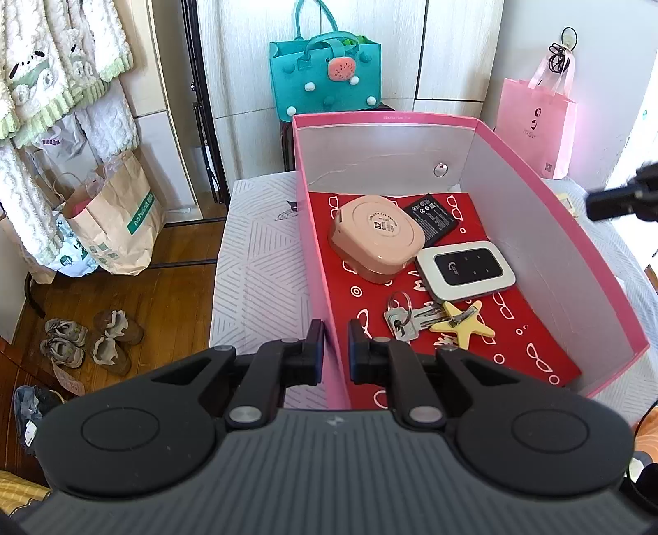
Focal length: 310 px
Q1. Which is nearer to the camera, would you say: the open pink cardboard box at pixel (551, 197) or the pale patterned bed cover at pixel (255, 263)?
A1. The open pink cardboard box.

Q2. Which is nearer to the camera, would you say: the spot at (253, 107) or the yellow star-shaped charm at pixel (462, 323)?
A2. The yellow star-shaped charm at pixel (462, 323).

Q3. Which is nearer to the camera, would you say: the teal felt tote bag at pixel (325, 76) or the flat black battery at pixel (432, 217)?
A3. The flat black battery.

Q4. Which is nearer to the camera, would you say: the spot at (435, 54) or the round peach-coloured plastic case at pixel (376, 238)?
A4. The round peach-coloured plastic case at pixel (376, 238).

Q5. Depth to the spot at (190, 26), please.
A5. 65.1cm.

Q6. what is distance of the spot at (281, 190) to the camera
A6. 35.8cm.

